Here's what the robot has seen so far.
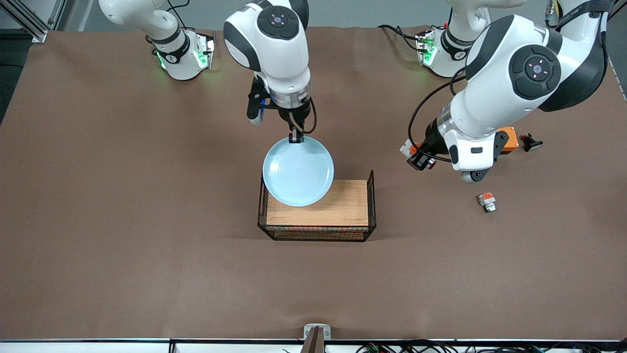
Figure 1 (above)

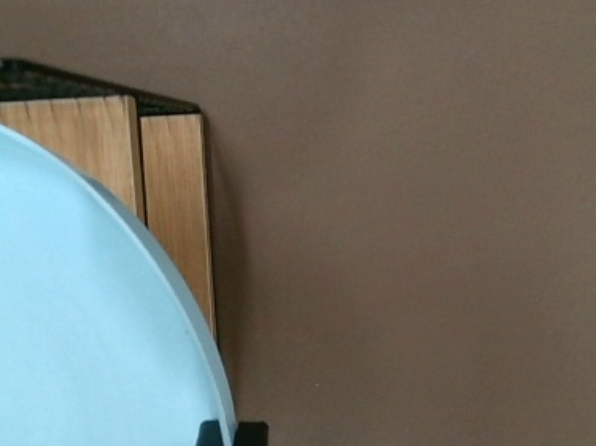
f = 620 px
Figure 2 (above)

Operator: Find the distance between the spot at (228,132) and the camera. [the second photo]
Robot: Roughly 16.8 inches from the viewpoint.
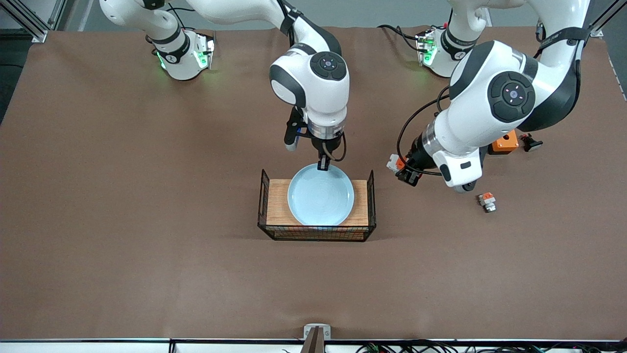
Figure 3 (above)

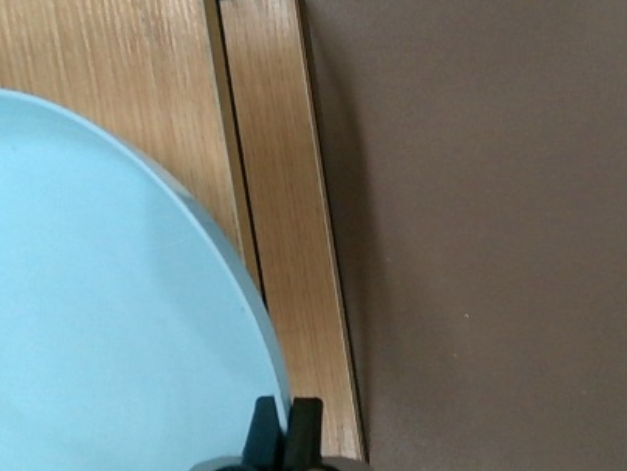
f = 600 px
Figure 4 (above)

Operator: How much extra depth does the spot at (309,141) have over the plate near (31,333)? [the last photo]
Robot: by 5.4 inches
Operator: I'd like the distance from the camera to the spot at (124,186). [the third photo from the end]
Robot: Roughly 10.8 inches.
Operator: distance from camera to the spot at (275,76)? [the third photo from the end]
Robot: About 16.5 inches from the camera.
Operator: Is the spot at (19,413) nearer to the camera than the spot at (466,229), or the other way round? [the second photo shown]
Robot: Closer: the spot at (19,413)
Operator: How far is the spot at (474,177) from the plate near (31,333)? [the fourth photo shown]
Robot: 9.4 inches
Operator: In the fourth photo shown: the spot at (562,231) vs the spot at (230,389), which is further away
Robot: Probably the spot at (562,231).
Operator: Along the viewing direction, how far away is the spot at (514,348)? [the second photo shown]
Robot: 17.1 inches.
